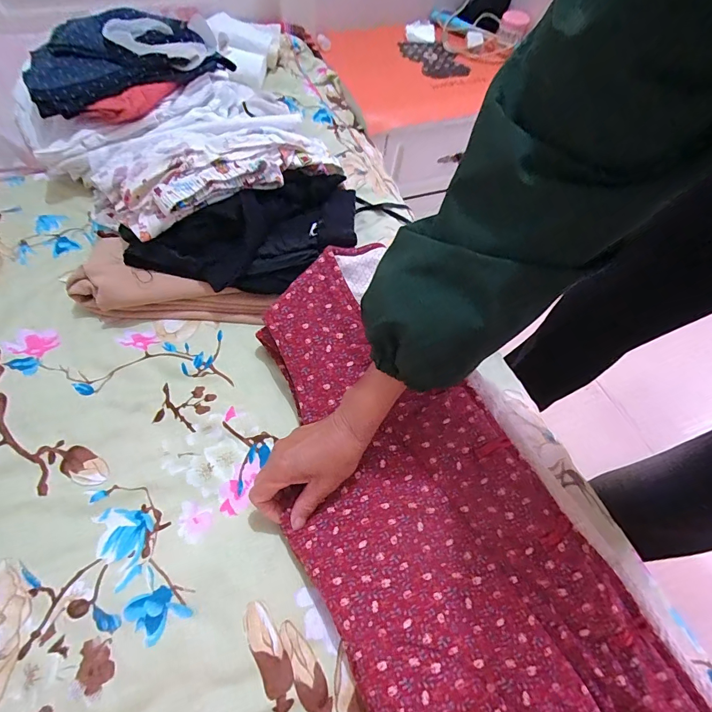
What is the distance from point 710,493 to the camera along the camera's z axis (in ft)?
1.553

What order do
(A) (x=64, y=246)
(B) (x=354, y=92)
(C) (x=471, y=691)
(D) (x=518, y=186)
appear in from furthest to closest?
(B) (x=354, y=92) > (A) (x=64, y=246) > (C) (x=471, y=691) > (D) (x=518, y=186)

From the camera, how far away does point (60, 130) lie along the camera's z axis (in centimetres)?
58.9

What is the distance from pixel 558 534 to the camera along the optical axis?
36.2 centimetres

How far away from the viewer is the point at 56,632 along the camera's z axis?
326 mm

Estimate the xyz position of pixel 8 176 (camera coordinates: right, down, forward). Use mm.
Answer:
(-580, -298, 636)

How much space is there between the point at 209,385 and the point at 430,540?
0.296m

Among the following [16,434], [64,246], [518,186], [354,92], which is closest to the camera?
[518,186]

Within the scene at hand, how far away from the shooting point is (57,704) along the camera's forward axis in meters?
0.299

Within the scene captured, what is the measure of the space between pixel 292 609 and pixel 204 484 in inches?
5.92

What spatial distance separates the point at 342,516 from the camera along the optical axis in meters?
0.365

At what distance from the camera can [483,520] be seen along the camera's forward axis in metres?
0.367

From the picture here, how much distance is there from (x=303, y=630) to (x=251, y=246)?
41.7 cm

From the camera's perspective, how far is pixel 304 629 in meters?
0.341

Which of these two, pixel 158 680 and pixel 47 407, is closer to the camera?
pixel 158 680

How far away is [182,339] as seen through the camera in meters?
0.489

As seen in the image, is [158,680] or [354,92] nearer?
[158,680]

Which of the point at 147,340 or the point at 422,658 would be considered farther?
the point at 147,340

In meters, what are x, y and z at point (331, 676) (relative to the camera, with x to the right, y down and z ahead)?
(-0.022, 0.273, 0.325)

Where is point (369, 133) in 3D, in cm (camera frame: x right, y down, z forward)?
(2.3, -43.8, 80.0)

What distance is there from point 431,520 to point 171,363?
1.136 ft

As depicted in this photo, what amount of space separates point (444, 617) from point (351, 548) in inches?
3.58

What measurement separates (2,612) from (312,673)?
285 millimetres
